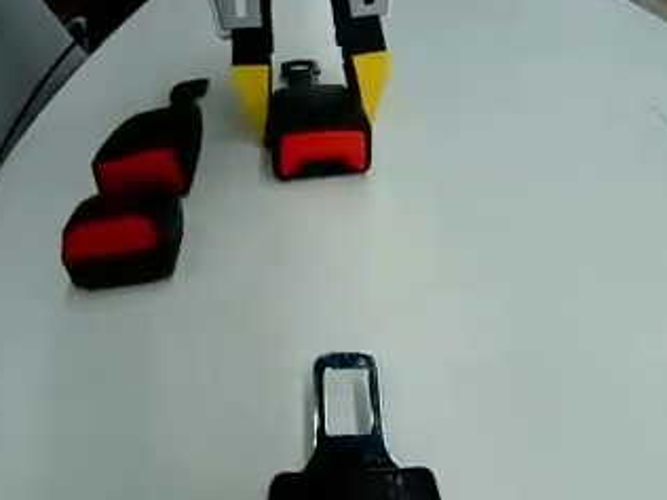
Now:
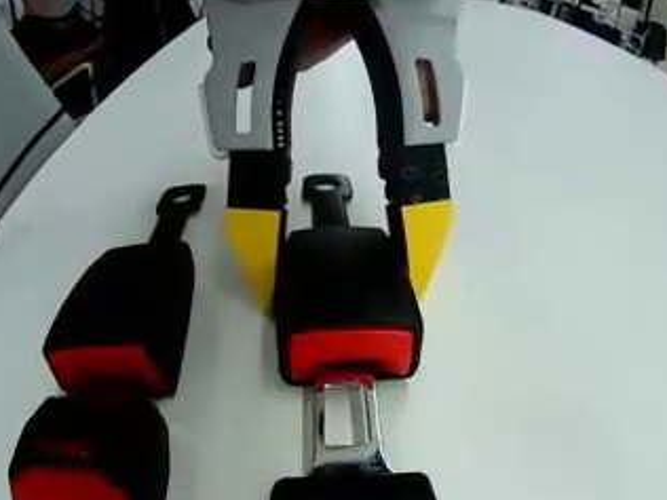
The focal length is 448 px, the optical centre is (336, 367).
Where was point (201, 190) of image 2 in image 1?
[205, 82]
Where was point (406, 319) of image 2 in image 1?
[360, 125]
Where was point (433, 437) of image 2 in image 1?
[384, 216]
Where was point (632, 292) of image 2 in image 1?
[566, 147]
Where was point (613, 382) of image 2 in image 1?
[541, 199]
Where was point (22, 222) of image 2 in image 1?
[52, 122]
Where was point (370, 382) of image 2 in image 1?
[333, 174]
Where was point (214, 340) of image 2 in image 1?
[218, 168]
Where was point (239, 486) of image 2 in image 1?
[234, 246]
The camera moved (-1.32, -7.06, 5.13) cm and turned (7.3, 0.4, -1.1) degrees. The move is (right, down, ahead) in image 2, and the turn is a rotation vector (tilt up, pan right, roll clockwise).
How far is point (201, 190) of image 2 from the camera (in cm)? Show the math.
Match in image 1: (205, 82)
Lens distortion: too large to triangulate
Depth ≈ 24.3 cm
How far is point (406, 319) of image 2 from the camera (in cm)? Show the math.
Match in image 1: (360, 125)
Lens distortion: too large to triangulate
Depth ≈ 15.1 cm
